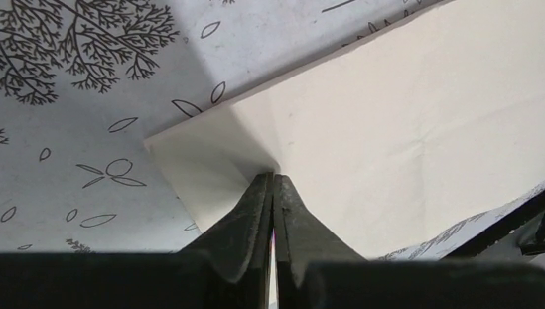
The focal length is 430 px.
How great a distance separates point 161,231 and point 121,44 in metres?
0.072

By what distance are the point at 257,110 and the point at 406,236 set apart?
5.76 inches

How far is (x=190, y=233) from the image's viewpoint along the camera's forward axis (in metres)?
0.153

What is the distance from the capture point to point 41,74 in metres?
0.091

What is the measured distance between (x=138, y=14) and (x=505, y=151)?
8.10 inches

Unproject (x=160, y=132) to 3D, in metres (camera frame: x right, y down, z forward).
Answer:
(-0.030, -0.006, 0.116)

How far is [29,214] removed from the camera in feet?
0.376

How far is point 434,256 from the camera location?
0.983 feet

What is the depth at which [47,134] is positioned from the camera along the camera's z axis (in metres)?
0.101

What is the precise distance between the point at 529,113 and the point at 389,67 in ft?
0.372

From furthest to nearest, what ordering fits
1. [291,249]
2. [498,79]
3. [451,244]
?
[451,244]
[498,79]
[291,249]

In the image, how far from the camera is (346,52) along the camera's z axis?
4.93 inches

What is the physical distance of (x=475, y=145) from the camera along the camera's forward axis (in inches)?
8.03

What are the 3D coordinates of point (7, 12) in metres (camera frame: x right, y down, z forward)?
(-0.050, -0.027, 0.080)

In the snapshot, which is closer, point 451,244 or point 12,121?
point 12,121

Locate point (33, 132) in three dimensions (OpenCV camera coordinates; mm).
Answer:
(-55, -5, 99)

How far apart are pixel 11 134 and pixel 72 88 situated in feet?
0.058

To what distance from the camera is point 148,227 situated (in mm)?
140

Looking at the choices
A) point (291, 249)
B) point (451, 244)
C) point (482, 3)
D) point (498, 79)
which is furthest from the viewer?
point (451, 244)

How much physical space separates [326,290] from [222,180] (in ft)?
0.354

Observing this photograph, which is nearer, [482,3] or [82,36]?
[82,36]

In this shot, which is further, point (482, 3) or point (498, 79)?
point (498, 79)

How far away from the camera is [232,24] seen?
0.338 ft
